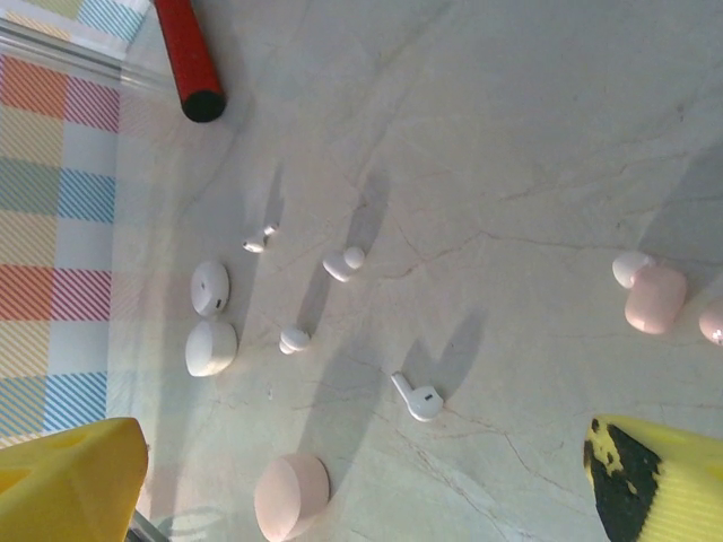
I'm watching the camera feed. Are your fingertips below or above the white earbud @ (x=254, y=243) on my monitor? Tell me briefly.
The fingertips appear below the white earbud @ (x=254, y=243) in the photo.
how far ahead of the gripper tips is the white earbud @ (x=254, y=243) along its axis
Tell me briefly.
24.6 centimetres forward.
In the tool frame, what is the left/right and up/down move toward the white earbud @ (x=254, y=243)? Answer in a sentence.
Go 8.0 centimetres left and 5.7 centimetres down.
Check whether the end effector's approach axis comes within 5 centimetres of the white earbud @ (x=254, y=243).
no
